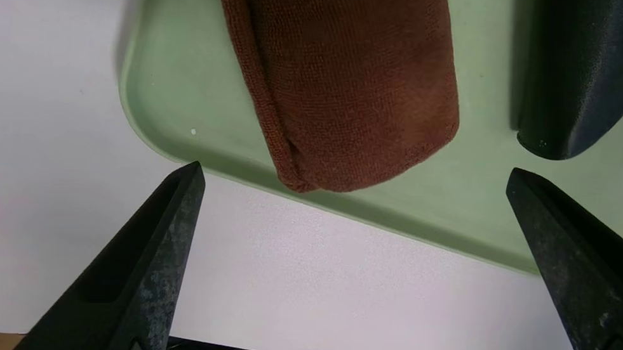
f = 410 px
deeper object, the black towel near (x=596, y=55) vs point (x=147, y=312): The black towel near (x=596, y=55).
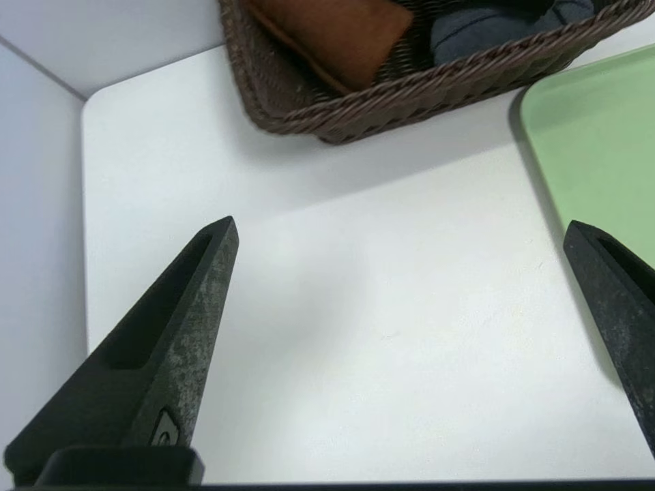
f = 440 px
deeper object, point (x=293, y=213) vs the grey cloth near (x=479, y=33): Point (x=293, y=213).
